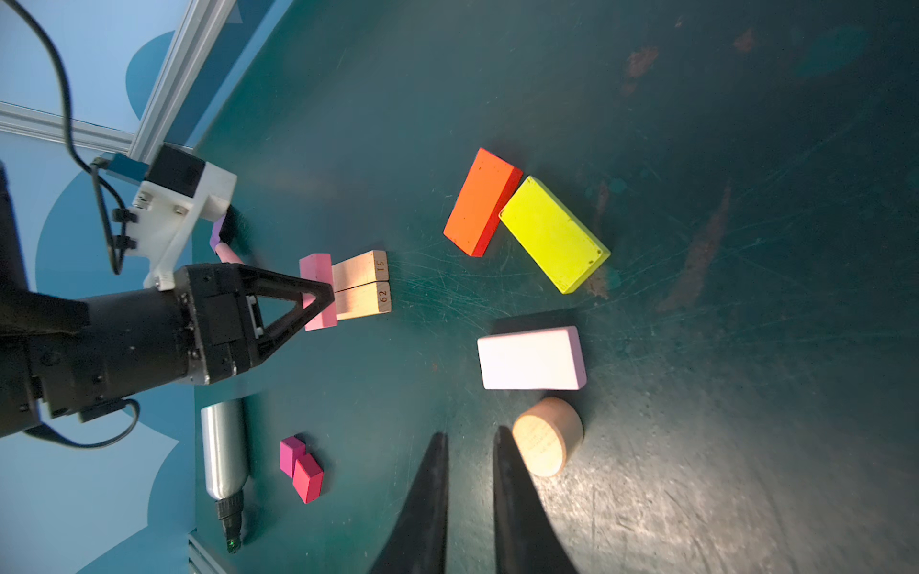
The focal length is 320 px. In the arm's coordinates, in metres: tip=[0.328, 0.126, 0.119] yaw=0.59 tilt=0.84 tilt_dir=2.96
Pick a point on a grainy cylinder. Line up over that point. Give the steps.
Grainy cylinder: at (547, 436)
Spot straight below the gripper: (570, 378)
Error right in the image ≈ -0.007 m
Error up in the image ≈ -0.025 m
Image right, in the arm's axes = (cos(yaw), sin(yaw)) = (cos(0.59), sin(0.59)) = (0.831, 0.556)
Image up, in the arm's axes = (-sin(yaw), cos(yaw)) = (-0.556, 0.831)
Move = error right × image right + error up × image up = -0.007 × (0.831, 0.556) + (-0.025) × (-0.556, 0.831) = (0.008, -0.025) m
New position = tip + move = (0.328, 0.126) + (0.008, -0.025) = (0.336, 0.101) m
Length of the move = √(0.008² + (-0.025)²) = 0.026 m
Lined up before moving (within 0.02 m)? 0.026 ≥ 0.02, so no
